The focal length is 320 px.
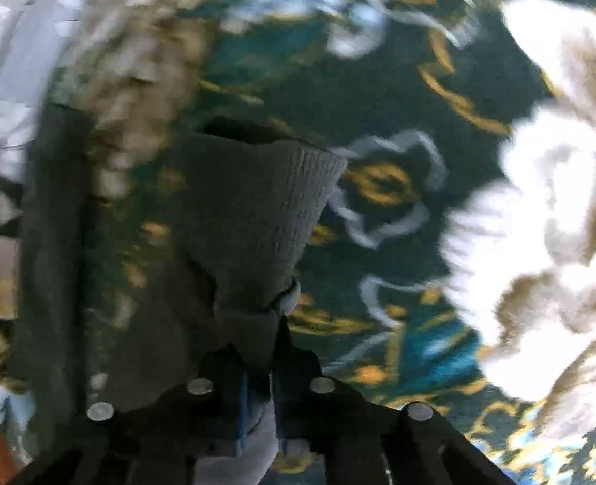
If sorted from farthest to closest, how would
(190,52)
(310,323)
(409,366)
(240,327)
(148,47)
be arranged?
(148,47), (190,52), (310,323), (409,366), (240,327)

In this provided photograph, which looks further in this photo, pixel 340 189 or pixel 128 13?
pixel 128 13

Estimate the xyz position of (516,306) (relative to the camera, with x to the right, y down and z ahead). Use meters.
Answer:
(0.087, 0.024, 0.102)

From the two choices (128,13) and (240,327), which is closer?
(240,327)

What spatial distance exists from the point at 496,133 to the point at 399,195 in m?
0.05

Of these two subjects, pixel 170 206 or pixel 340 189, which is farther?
pixel 170 206

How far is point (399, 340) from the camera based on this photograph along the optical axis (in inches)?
4.88

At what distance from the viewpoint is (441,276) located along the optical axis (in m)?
0.12

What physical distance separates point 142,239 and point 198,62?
0.417 feet

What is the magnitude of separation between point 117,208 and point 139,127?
0.07m

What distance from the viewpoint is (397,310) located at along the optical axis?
0.12 m

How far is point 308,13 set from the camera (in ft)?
0.47

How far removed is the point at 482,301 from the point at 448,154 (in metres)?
0.06

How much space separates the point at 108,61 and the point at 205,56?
0.16 m

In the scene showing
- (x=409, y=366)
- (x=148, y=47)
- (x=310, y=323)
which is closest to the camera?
(x=409, y=366)

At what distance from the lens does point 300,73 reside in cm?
14.5

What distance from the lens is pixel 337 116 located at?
0.14 metres

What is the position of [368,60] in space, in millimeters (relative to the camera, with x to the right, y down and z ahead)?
(35, -83, 128)

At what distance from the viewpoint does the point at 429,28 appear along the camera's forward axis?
4.44 inches

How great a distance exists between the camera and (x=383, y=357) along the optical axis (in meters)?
0.13

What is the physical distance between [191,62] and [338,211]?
0.481ft

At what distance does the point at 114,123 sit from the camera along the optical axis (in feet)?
0.73

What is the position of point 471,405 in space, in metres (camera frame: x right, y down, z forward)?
(0.076, 0.068, 0.108)
